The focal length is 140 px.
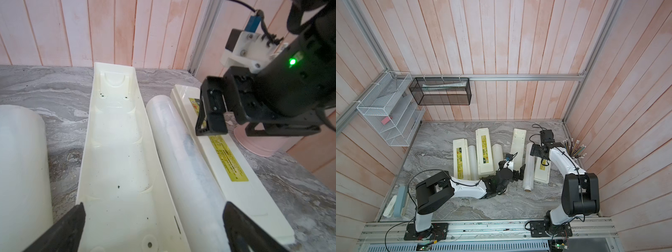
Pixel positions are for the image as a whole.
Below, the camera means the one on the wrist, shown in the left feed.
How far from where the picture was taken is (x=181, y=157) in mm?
192

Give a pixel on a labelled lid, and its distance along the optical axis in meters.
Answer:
[228,161], 0.236 meters

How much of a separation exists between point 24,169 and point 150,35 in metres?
0.502

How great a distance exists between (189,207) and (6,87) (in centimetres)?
40.6

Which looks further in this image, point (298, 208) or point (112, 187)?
point (298, 208)

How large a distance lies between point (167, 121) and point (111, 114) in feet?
0.409

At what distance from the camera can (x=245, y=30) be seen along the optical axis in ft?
0.624

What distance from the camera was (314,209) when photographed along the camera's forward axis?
0.257 metres

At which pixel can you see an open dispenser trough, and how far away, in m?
[117, 142], 0.238 m

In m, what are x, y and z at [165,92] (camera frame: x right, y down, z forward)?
(-0.009, -0.089, 0.410)

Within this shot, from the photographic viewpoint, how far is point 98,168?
197 mm

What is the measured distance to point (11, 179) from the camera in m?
0.111

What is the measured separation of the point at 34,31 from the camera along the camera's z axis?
336mm

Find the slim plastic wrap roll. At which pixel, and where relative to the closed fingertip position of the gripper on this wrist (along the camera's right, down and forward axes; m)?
(184, 152), offset (0.032, -0.018, 0.104)

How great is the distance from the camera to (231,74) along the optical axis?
0.157m

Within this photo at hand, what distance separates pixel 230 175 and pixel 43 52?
21.07 inches

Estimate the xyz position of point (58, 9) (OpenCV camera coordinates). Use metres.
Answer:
(-0.281, -0.279, 0.338)

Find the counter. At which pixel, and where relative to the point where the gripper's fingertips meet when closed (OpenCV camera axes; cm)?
(53, 91), offset (-24.3, -12.3, 19.4)

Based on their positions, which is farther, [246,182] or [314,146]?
[314,146]

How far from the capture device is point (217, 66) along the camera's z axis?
1.858 ft

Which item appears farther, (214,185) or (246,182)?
(246,182)
